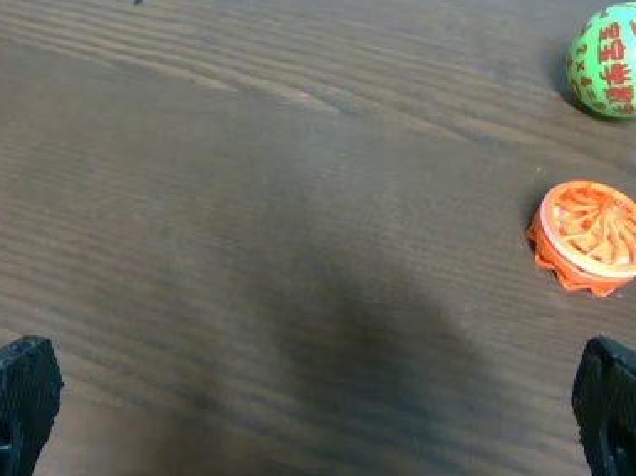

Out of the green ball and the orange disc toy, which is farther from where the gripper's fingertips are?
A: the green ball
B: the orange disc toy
A
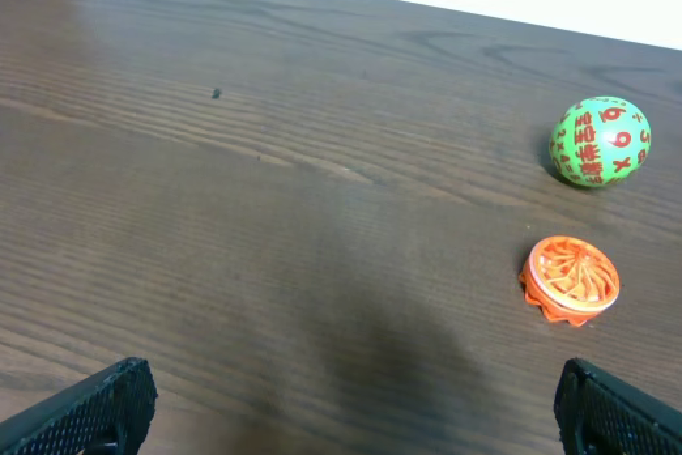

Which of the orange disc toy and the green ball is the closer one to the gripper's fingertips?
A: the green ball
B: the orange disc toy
B
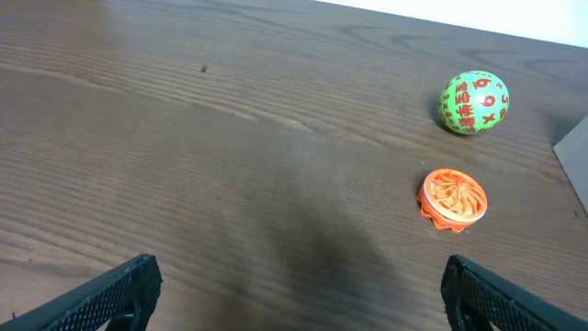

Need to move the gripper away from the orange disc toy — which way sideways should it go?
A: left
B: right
A
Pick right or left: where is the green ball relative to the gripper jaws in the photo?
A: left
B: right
B
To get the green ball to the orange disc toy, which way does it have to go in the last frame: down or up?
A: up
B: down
B
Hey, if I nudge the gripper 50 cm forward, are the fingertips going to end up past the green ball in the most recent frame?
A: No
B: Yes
B
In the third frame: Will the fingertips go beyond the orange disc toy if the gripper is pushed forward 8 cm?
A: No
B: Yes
A
